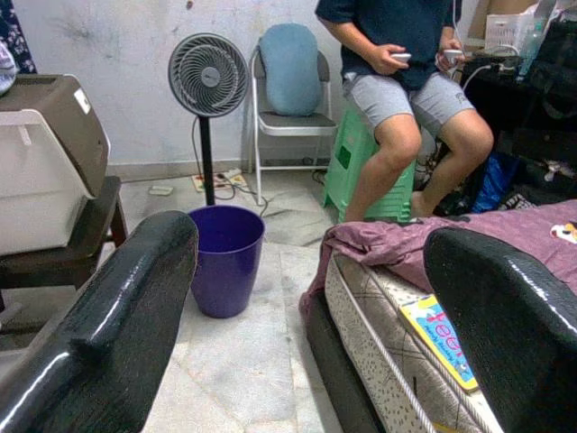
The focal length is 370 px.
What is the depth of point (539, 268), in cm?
7.2
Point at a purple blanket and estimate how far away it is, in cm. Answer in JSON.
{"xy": [393, 245], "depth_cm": 72.5}
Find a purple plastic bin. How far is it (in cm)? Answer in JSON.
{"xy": [233, 257], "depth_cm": 96.7}
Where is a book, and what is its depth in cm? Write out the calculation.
Position in the image: (425, 315)
Opposite edges: (416, 301), (472, 390)
Size in pixels = sqrt((472 - 416)**2 + (390 - 301)**2) = 105 px
Actual size ~ 16.7 cm
Distance = focal length * actual size / size in pixels = 370 * 16.7 / 105 = 58.8 cm
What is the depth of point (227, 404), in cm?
89.5
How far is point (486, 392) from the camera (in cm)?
7.7
